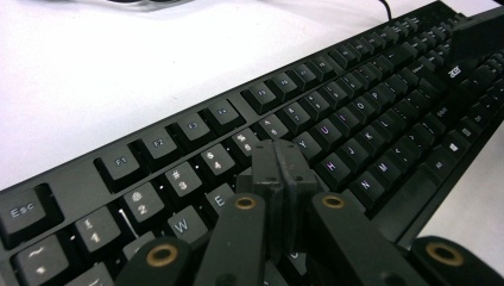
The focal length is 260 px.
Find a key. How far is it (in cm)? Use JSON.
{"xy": [30, 215], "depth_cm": 9.8}
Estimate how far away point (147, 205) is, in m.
0.11
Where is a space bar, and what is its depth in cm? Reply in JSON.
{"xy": [397, 213], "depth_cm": 13.7}
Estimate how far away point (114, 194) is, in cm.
11.1
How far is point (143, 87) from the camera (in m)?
0.17
